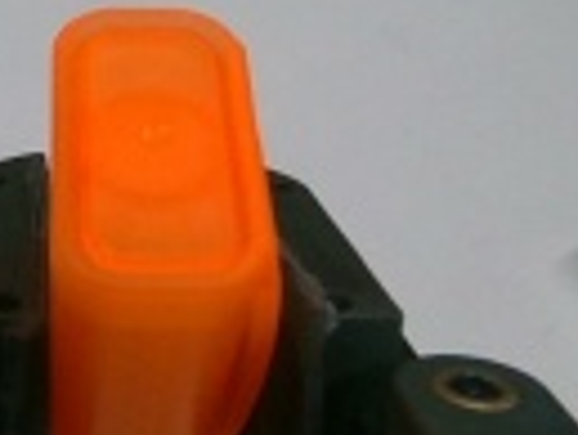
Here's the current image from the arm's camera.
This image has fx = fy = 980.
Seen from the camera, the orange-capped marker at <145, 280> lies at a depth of 79 mm.
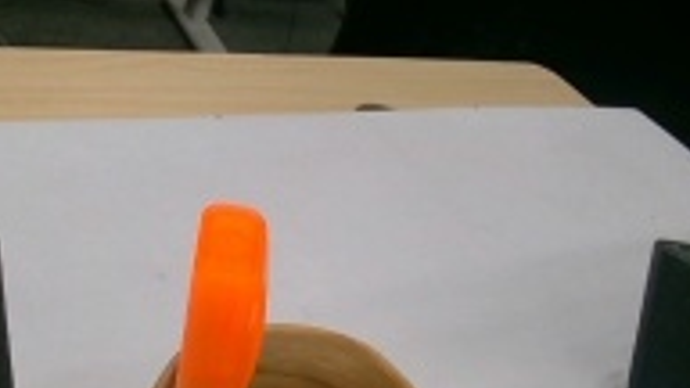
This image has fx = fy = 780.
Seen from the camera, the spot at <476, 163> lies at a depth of 495 mm.
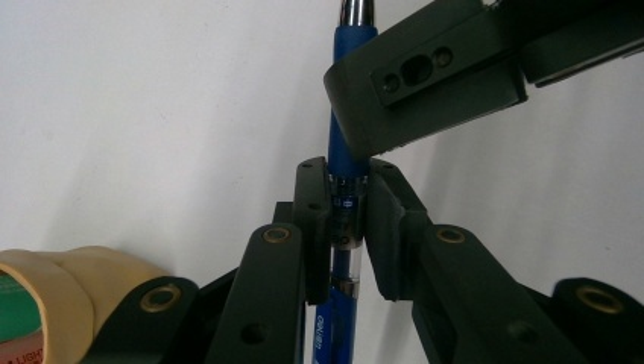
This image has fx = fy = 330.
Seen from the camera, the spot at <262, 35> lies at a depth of 200 mm.
